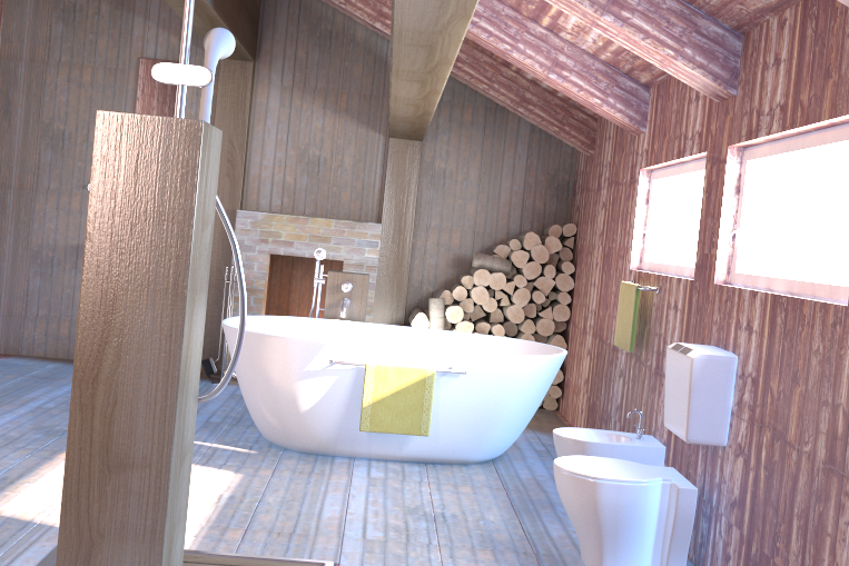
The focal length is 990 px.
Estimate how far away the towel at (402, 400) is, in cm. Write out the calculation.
Edge pixels: (363, 396), (432, 403)
Actual span ≈ 36.2 cm
Span in pixels = √((432 − 363)² + (403 − 396)²) = 69 px
Distance = focal length × actual span / span in pixels = 990 × 36.2 / 69 = 519.4 cm
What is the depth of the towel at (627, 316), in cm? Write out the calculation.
Edge pixels: (630, 282), (623, 350)
Actual span ≈ 36.9 cm
Span in pixels = √((630 − 623)² + (350 − 282)²) = 68 px
Distance = focal length × actual span / span in pixels = 990 × 36.9 / 68 = 537.2 cm
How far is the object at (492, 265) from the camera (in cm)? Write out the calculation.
Edge pixels: (472, 260), (513, 267)
Actual span ≈ 32.2 cm
Span in pixels = √((513 − 472)² + (267 − 260)²) = 42 px
Distance = focal length × actual span / span in pixels = 990 × 32.2 / 42 = 759.0 cm
